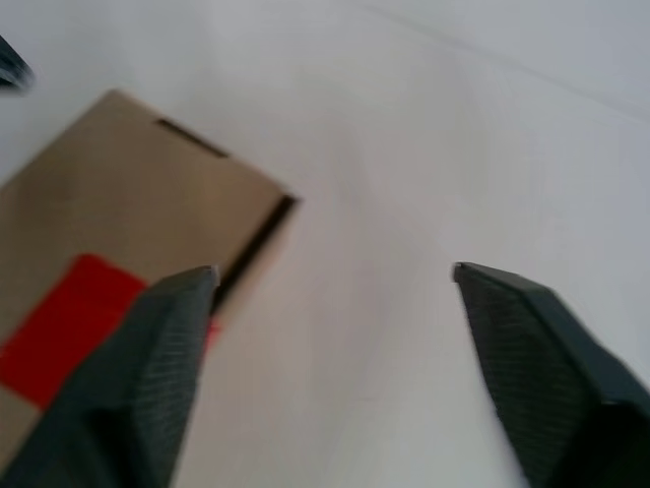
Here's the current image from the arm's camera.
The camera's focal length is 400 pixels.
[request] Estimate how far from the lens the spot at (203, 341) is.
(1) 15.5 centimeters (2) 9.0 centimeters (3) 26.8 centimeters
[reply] (2) 9.0 centimeters
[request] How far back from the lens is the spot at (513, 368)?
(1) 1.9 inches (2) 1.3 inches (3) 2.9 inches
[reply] (3) 2.9 inches
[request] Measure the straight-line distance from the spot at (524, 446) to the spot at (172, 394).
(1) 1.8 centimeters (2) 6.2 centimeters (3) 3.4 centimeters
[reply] (2) 6.2 centimeters
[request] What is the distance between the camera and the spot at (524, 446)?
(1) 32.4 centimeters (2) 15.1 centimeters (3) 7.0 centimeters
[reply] (3) 7.0 centimeters
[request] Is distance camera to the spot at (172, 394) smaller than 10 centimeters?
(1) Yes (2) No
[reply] (1) Yes
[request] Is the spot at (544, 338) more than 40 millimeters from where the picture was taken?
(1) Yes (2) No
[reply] (1) Yes
